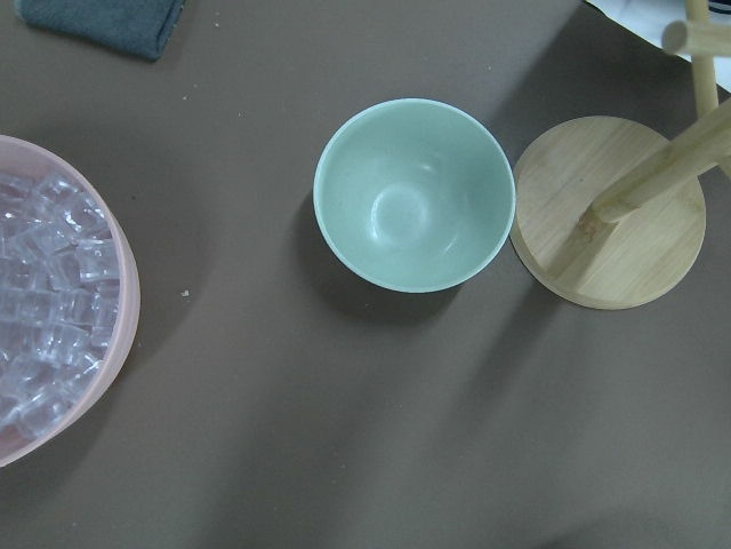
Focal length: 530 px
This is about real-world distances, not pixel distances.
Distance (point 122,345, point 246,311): 97 mm
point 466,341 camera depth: 390 mm
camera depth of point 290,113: 420 mm
